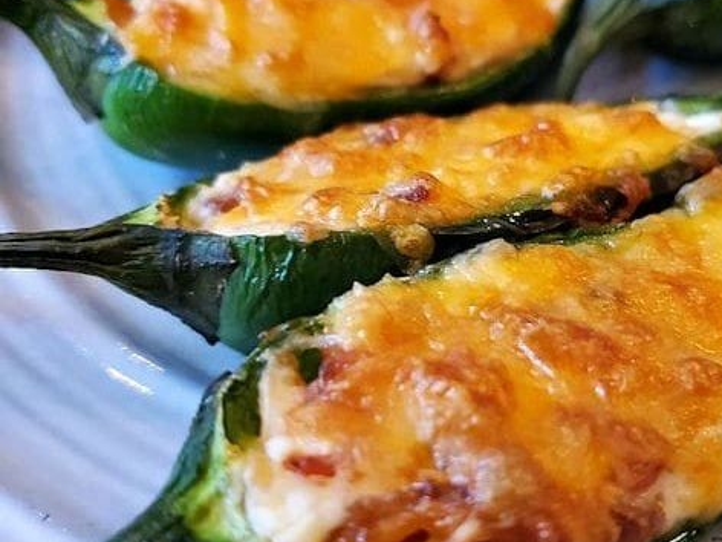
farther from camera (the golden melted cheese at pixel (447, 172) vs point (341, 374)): the golden melted cheese at pixel (447, 172)
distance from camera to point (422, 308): 179 millimeters
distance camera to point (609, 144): 210 millimeters
